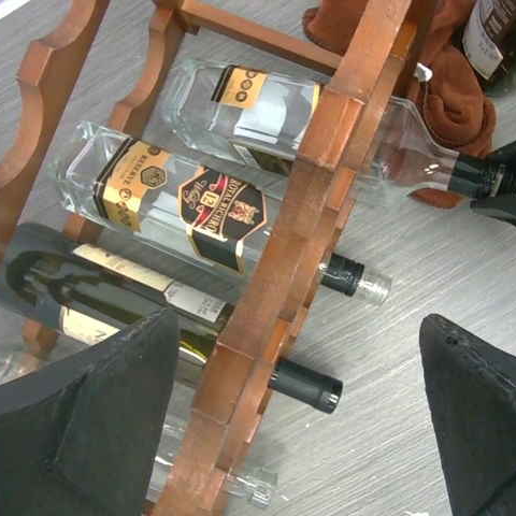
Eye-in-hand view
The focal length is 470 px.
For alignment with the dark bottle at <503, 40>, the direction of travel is right.
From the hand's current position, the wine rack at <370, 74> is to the right.
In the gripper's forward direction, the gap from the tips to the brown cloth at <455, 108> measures 252 mm.
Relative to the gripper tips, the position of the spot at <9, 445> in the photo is lower.
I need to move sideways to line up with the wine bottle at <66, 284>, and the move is 180 mm to the left.
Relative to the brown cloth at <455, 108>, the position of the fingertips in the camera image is lower.
